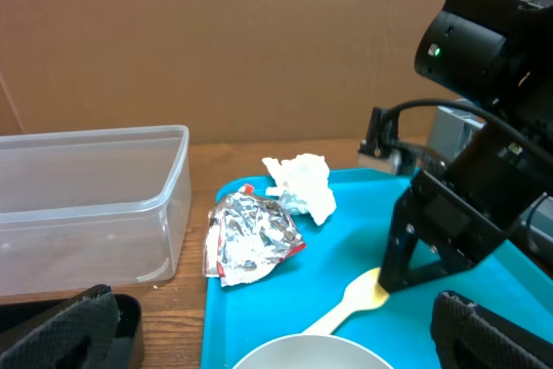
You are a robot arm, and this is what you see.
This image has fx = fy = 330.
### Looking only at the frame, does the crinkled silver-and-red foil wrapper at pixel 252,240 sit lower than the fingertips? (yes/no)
No

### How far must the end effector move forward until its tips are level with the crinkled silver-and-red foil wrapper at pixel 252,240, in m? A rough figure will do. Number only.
0.19

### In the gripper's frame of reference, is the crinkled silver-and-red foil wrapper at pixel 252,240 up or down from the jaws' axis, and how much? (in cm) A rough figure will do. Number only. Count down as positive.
11

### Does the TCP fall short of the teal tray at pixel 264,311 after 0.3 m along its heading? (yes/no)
No

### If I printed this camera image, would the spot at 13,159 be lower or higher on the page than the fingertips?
Higher

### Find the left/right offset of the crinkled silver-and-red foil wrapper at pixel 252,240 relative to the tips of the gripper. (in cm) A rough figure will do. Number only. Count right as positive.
-2

